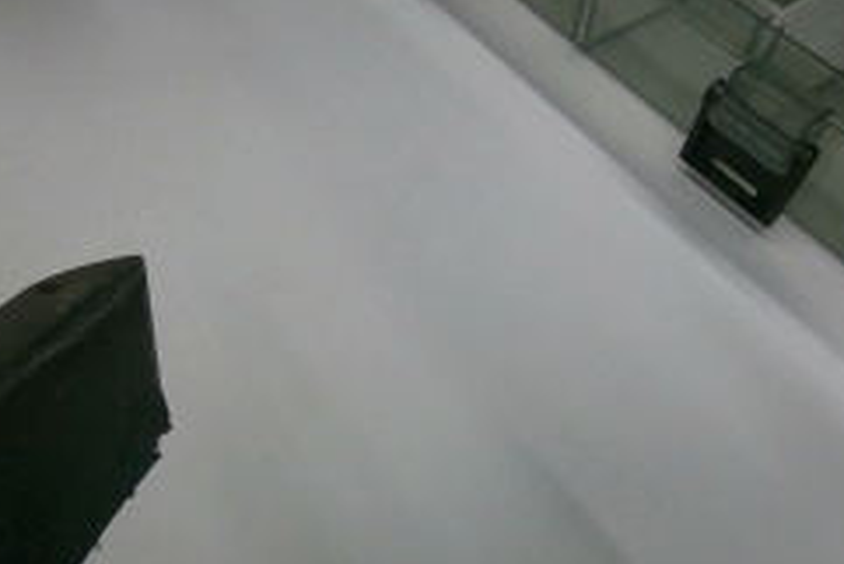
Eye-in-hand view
1. Give me the width of the latch seen at (754, 159), please.
(A) 5 cm
(B) 11 cm
(C) 3 cm
C
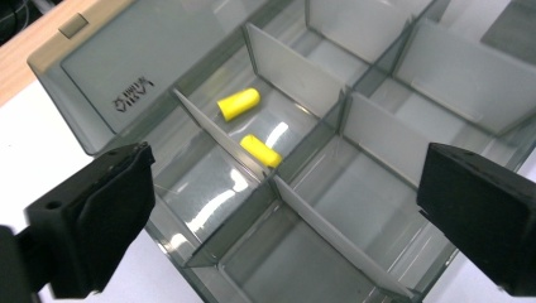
2. Give me the width of the yellow earplug seen at (243, 101), please.
1 cm
